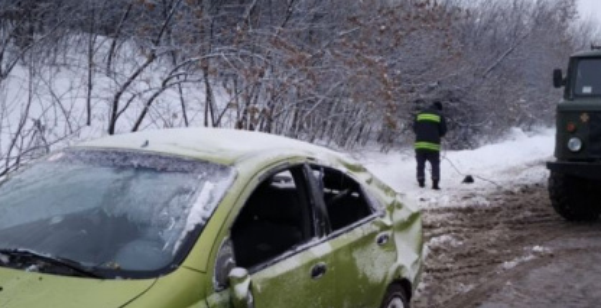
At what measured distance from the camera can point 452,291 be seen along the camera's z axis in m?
6.22

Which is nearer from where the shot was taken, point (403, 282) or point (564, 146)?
point (403, 282)

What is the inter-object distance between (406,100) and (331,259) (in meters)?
14.3

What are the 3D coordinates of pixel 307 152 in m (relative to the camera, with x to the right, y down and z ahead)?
(0.04, -0.01, 4.01)

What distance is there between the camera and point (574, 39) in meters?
39.0

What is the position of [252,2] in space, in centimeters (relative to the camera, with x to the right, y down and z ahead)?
(-99, -316, 1463)

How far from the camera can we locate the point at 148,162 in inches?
140

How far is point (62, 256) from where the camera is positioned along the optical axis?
3.03 metres

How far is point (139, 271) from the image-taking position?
2.88m

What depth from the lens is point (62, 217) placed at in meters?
3.35

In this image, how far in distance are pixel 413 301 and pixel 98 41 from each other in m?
10.9

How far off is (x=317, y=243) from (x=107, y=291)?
49.3 inches

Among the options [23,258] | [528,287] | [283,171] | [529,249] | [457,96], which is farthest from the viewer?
[457,96]

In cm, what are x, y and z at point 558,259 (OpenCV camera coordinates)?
(285, 117, 747)

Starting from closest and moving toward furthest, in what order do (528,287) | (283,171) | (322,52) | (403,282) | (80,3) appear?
(283,171), (403,282), (528,287), (322,52), (80,3)

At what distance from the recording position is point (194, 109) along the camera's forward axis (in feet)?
43.3

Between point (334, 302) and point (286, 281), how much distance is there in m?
0.52

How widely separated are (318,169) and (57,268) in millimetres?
1601

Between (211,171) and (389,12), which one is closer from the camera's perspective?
(211,171)

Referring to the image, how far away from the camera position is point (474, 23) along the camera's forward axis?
25281mm

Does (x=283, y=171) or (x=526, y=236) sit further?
(x=526, y=236)

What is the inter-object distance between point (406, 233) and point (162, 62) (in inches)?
378

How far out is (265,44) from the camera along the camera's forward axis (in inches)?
431
